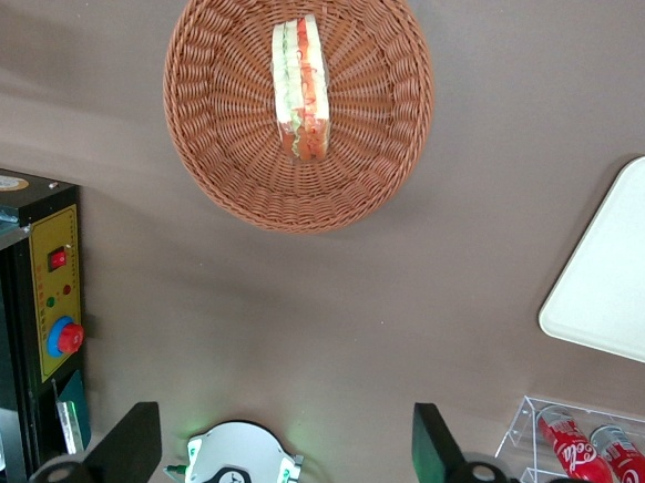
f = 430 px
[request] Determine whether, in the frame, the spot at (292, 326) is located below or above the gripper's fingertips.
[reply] above
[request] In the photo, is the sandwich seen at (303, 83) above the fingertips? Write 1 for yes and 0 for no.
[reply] 1
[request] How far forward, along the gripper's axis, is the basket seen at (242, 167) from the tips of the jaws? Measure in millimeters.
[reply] about 402 mm
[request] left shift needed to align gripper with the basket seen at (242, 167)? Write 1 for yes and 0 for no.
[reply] 1
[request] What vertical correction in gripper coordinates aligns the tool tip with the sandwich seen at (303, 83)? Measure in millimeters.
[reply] up 189 mm
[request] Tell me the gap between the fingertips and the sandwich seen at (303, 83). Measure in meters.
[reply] about 0.340 m
